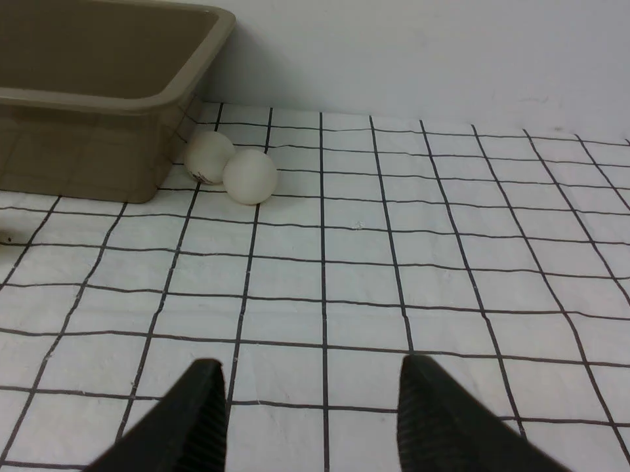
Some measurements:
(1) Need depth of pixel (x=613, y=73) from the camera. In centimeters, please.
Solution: about 56cm
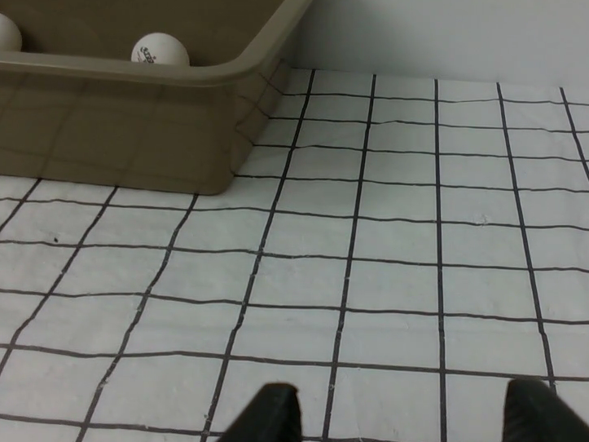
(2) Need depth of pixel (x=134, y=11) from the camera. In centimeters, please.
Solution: about 59cm
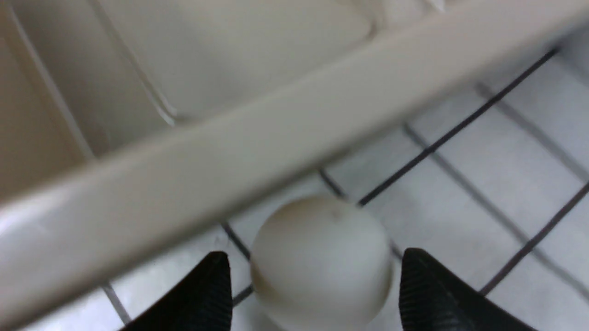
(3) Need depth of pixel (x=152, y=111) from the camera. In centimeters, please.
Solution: about 16cm
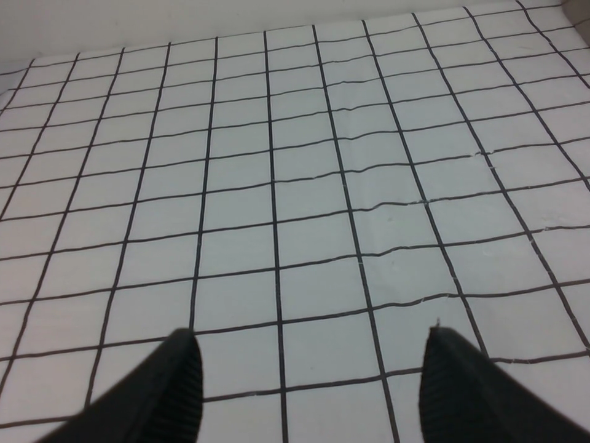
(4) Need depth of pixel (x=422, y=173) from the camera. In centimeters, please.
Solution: about 36cm
